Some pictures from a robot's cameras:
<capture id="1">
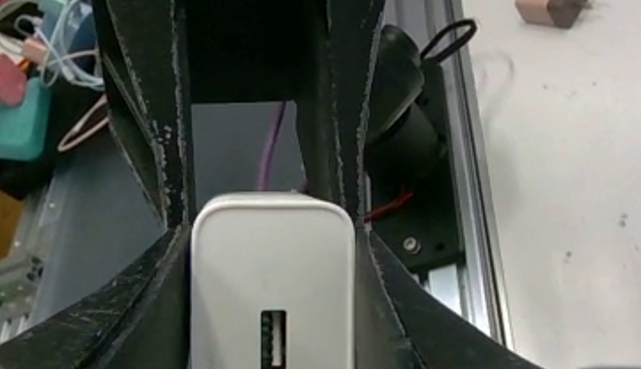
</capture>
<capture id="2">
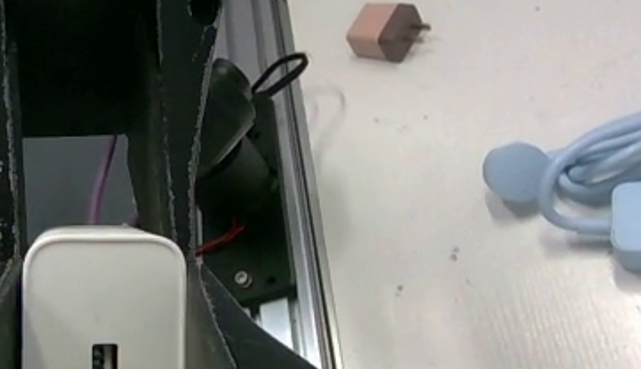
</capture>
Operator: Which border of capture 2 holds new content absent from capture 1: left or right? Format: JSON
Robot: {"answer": "right"}
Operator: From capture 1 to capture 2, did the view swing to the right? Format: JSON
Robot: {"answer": "yes"}
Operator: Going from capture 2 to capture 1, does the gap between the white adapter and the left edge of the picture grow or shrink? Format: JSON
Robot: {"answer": "grow"}
